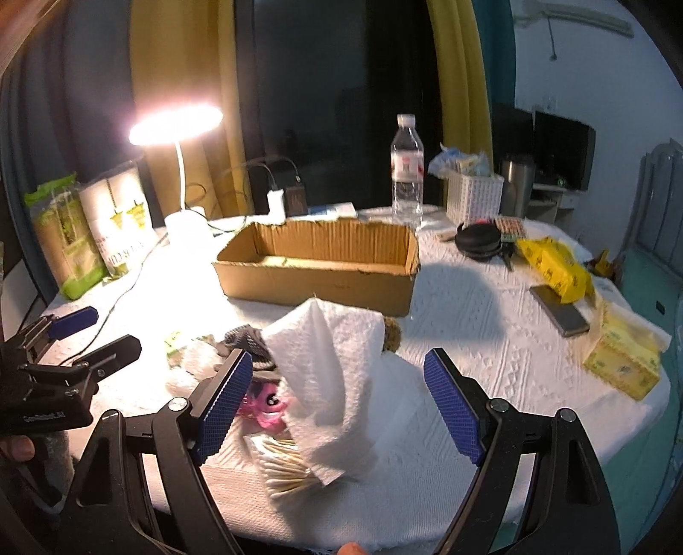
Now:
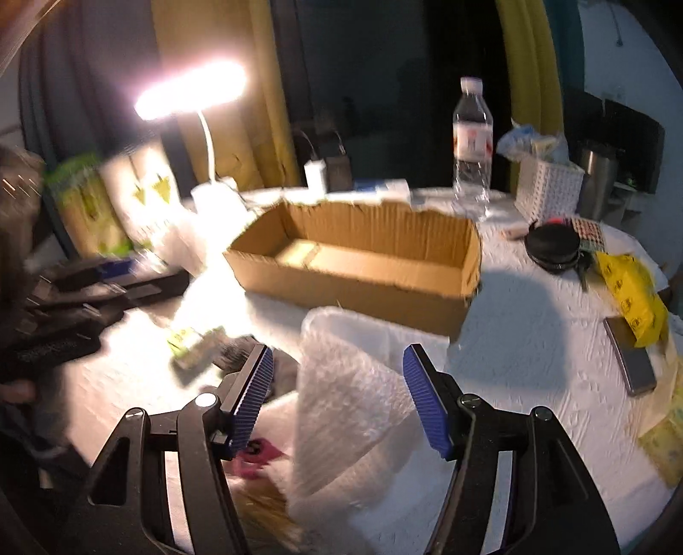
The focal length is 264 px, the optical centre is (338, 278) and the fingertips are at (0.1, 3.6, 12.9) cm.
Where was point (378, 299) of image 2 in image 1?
[344, 292]
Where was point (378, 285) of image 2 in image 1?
[347, 273]
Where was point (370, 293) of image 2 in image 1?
[337, 288]
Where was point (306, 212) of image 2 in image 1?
[274, 230]
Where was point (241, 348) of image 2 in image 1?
[241, 332]
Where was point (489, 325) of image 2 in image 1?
[432, 301]
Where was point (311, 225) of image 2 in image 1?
[279, 241]
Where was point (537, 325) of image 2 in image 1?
[471, 297]
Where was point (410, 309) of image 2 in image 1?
[369, 297]
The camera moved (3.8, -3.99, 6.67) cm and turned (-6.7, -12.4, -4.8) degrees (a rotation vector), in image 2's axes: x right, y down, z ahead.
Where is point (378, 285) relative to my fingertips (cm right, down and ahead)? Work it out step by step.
Same point in image 1: (347, 273)
Lens distortion: small
Without the rotation = (347, 273) rotated by (6.7, 12.4, 4.8) degrees = (408, 244)
Disparity in y = 244 − 285 = -41 px
Pixels from centre = 244 − 278 = -34 px
Depth = (focal length × move down − pixels from centre × move ahead) ÷ disparity = (264 × (-3.99) − (-34) × 6.67) ÷ (-41) = (-1053.36 − (-226.78)) ÷ (-41) = -826.58 ÷ (-41) = 20.2 cm
Right of the camera = (x − centre x) × depth ÷ focal length = (378 − 338) × 20.2 ÷ 264 = 3.1 cm
Down from the camera = (y − centre y) × depth ÷ focal length = (285 − 278) × 20.2 ÷ 264 = 0.5 cm
From the fingertips = (right, down, depth) − fingertips = (3.1, 0.5, 20.2) − (0.1, 3.6, 12.9) = (3.0, -3.1, 7.3) cm
Between the fingers? no
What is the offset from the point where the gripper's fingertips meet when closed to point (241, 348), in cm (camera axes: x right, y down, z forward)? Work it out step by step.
Same point in image 1: (241, 332)
Lens distortion: small
Without the rotation = (241, 332) rotated by (6.7, 12.4, 4.8) degrees = (300, 293)
Disparity in x = 300 − 241 = 59 px
Pixels from centre = 300 − 338 = -38 px
Depth = (focal length × move right − pixels from centre × move ahead) ÷ disparity = (264 × 3.8 − (-38) × 6.67) ÷ 59 = (1003.2 − (-253.46)) ÷ 59 = 1256.66 ÷ 59 = 21.3 cm
Right of the camera ≈ -8.4 cm
Down from the camera ≈ 6.0 cm
From the fingertips = (right, down, depth) − fingertips = (-8.4, 6.0, 21.3) − (0.1, 3.6, 12.9) = (-8.5, 2.4, 8.4) cm
Between the fingers? no
